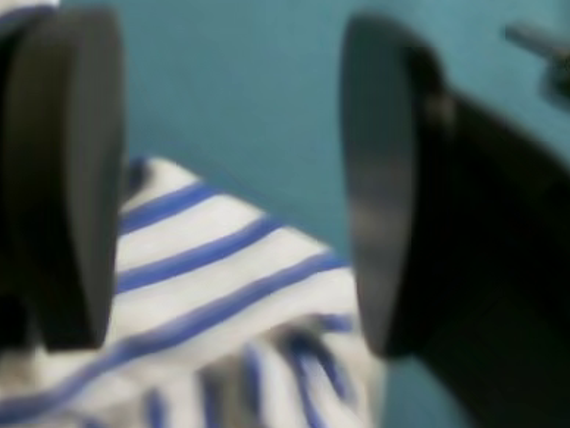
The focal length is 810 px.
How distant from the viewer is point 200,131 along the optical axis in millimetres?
238

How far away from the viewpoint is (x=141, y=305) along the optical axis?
223 millimetres

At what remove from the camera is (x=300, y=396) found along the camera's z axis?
0.807 feet

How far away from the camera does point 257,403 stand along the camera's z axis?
0.789 ft

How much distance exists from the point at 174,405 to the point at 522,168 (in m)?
0.169

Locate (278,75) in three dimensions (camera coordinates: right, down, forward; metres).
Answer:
(-0.003, -0.044, 0.250)

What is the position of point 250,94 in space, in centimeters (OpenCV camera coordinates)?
(-1.1, -3.7, 24.5)

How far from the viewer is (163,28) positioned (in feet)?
0.759

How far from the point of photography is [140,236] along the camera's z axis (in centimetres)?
22.3

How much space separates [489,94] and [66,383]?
0.173 m

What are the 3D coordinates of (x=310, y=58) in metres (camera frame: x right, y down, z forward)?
(0.008, -0.050, 0.256)

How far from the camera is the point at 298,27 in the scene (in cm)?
25.3

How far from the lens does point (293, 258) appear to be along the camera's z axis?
248 millimetres

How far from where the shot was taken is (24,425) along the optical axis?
0.211 m
